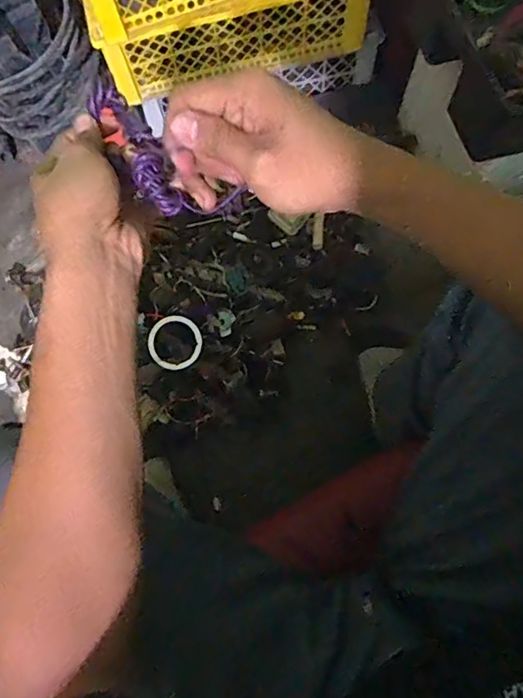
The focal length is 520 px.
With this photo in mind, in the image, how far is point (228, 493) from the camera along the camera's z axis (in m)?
0.810

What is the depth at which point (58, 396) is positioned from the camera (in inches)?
11.47

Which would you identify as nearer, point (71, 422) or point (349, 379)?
point (71, 422)

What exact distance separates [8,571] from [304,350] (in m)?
0.618

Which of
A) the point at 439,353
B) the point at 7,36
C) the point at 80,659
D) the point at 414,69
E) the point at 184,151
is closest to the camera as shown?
the point at 80,659

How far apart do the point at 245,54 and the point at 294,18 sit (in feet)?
0.302

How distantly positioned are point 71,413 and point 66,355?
33 millimetres

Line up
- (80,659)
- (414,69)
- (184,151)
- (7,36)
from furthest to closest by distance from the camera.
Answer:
(414,69), (7,36), (184,151), (80,659)

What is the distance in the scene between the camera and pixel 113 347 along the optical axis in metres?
0.309

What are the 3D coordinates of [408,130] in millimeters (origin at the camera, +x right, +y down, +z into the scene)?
(270, -402, 954)

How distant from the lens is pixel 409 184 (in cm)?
29.9

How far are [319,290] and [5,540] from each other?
65.1cm

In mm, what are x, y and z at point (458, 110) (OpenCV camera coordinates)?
(251, -304, 660)

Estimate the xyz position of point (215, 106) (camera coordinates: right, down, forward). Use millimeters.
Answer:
(-26, -140, 297)

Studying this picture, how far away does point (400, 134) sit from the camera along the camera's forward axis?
3.275 ft

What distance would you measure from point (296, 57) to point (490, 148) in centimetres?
39.4

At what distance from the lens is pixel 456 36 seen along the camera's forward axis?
0.588 m

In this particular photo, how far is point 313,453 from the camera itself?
83.2 centimetres

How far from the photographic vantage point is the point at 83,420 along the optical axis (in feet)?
0.958

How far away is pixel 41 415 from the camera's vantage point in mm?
291

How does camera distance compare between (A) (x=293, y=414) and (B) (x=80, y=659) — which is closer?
(B) (x=80, y=659)

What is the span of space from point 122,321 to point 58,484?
0.329 feet

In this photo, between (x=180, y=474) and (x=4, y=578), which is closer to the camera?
(x=4, y=578)
